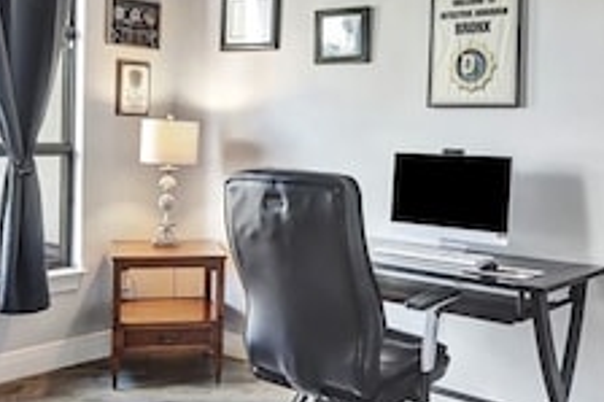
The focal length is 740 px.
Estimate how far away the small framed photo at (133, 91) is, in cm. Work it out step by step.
Edge pixels: (133, 59), (132, 117)
True size ≈ 30.8 cm
Size in pixels = √((133 − 132)² + (117 − 59)²) = 58 px
Depth = focal length × true size ÷ size in pixels = 740 × 30.8 ÷ 58 = 393.0 cm
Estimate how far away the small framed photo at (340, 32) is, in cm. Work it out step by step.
Edge pixels: (313, 35), (372, 35)
True size ≈ 27.3 cm
Size in pixels = 372 − 313 = 59 px
Depth = focal length × true size ÷ size in pixels = 740 × 27.3 ÷ 59 = 342.4 cm
